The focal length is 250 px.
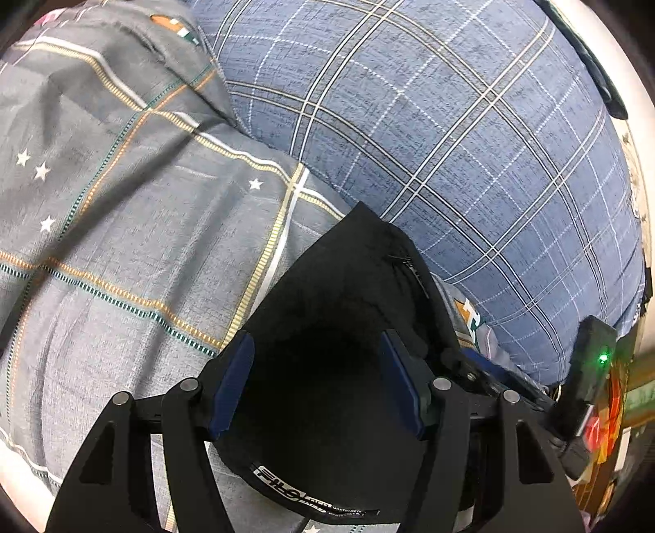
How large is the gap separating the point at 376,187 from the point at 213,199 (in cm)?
19.3

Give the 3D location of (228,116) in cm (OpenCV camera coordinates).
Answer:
(-11.6, -20.3, 27.9)

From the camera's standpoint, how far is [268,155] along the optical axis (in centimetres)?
29.2

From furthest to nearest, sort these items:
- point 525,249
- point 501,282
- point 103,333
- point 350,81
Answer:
point 501,282 > point 525,249 > point 350,81 > point 103,333

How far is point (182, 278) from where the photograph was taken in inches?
7.19

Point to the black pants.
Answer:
(340, 296)

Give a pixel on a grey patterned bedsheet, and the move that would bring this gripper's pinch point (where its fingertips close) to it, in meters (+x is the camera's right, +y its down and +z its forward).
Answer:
[122,230], offset (-0.172, -0.069, 0.046)

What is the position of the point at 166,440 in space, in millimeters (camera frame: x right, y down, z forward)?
(-40, 46, 47)

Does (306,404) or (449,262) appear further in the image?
(449,262)

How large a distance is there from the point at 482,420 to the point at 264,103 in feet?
1.13

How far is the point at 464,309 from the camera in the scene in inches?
14.01

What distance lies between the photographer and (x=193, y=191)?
22.0 centimetres

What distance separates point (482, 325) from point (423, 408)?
41.4 cm

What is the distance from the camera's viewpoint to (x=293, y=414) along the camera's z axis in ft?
0.51

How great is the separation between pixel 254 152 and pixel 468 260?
0.33 meters

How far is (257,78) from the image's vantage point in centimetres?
23.7

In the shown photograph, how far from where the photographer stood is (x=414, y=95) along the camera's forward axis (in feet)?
0.70

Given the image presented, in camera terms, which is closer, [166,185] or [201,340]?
[201,340]

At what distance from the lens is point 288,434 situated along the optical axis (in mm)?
148
